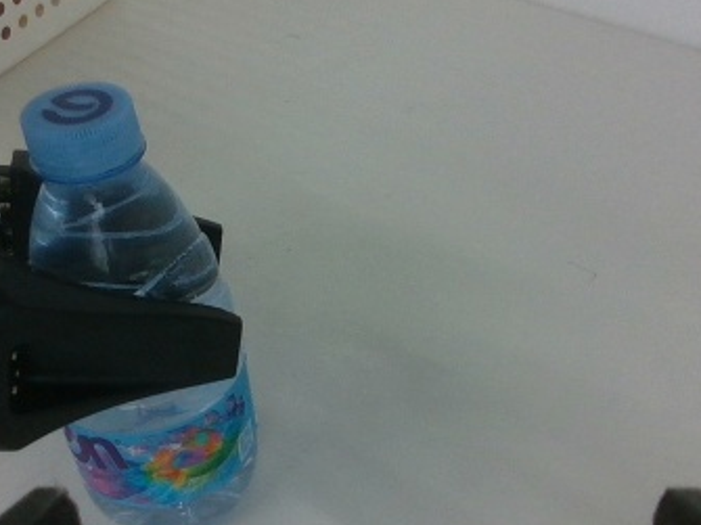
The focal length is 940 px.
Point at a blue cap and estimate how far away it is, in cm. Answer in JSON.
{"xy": [80, 122], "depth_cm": 24.9}
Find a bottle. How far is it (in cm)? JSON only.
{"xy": [164, 448], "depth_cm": 31.5}
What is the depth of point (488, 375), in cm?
40.5
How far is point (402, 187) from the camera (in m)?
0.501
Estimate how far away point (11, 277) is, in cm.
25.2
